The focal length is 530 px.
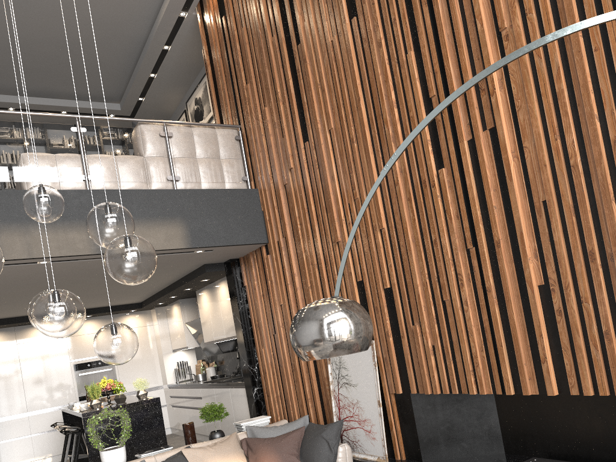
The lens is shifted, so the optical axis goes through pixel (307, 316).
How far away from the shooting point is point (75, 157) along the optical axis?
487 cm

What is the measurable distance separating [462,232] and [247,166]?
3203 millimetres

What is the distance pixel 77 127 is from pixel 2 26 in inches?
112

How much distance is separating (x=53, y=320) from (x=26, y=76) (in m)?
6.83

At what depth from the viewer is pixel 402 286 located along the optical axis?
13.1 feet

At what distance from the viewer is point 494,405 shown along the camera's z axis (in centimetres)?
396

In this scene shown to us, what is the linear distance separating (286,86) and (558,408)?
12.1ft

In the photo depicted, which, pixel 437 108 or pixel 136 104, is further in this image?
pixel 136 104

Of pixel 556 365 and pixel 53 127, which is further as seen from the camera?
pixel 53 127

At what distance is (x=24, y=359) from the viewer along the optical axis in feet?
28.1

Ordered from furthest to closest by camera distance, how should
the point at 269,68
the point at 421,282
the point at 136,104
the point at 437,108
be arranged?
the point at 136,104 → the point at 269,68 → the point at 421,282 → the point at 437,108

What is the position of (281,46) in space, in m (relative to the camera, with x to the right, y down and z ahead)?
(-0.25, -2.54, 4.95)

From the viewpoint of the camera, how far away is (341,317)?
187 centimetres

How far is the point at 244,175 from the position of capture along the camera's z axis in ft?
18.8

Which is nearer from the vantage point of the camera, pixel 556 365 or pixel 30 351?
pixel 556 365

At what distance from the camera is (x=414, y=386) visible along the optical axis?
402 cm

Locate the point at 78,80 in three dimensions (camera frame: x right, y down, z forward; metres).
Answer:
(-3.46, -3.55, 7.93)

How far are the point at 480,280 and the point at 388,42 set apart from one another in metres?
1.85

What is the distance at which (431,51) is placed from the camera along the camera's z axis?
3.43 metres

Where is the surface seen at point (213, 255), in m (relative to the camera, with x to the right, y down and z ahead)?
(-1.06, -0.68, 5.91)

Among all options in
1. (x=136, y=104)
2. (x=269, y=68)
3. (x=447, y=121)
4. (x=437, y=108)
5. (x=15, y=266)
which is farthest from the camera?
(x=136, y=104)

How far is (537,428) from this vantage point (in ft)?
12.1

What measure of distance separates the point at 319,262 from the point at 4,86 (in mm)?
6125
